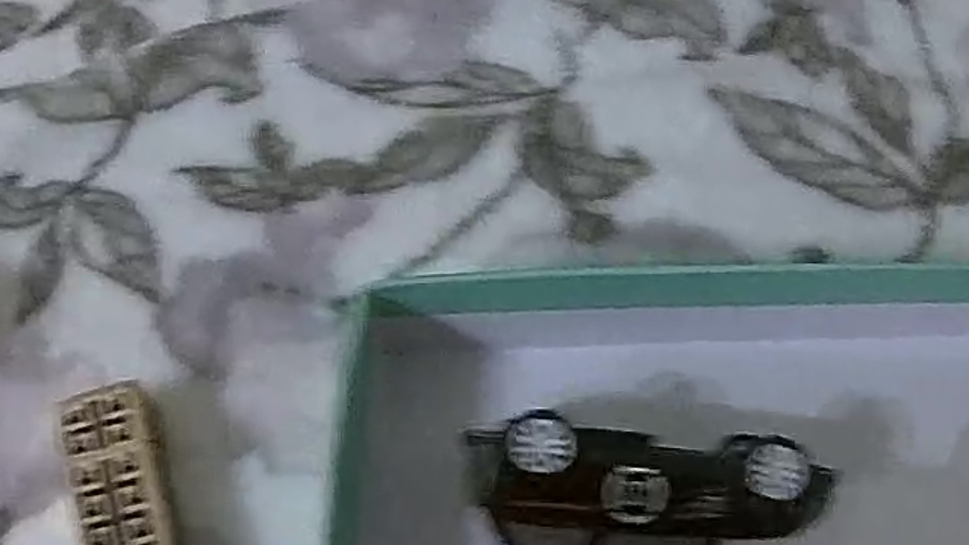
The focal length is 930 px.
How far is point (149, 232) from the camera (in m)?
0.23
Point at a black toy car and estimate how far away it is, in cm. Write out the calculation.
Position in the image: (573, 494)
Edge pixels: (471, 478), (816, 516)
Size in pixels = √((816 - 471)² + (516 - 478)²) = 347 px
Physical size ≈ 6.6 cm
Distance from the camera = focal length · physical size / size in pixels = 930 · 6.6 / 347 = 17.7 cm
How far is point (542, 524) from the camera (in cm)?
16.9
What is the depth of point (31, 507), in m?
0.20
